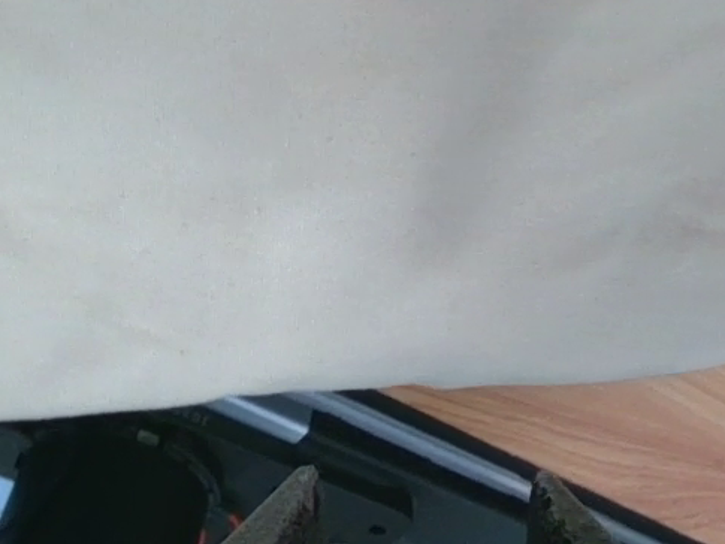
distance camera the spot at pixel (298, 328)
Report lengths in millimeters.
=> about 197 mm
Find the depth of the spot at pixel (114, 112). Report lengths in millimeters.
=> about 168 mm
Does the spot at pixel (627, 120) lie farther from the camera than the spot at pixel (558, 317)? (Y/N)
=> N
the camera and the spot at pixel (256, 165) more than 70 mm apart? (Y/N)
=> Y
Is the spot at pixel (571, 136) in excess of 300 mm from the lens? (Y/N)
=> N
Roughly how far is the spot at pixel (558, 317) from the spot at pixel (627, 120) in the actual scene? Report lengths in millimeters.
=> about 48 mm
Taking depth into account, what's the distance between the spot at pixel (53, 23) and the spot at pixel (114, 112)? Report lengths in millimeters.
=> about 17 mm
